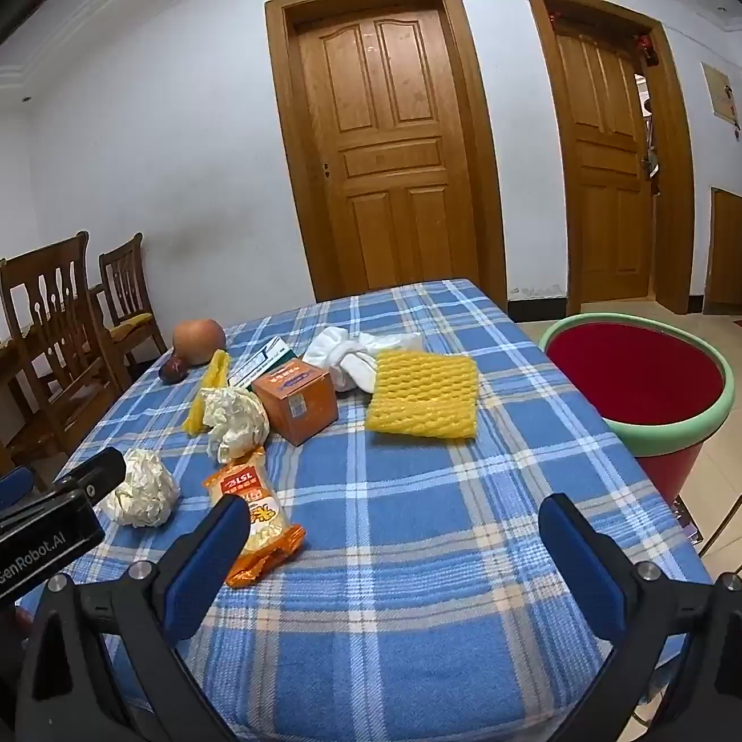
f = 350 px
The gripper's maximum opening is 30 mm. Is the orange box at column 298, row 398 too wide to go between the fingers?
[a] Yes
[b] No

a

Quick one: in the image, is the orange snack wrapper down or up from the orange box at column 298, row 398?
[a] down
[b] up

a

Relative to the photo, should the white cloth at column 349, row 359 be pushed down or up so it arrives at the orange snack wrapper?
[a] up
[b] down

b

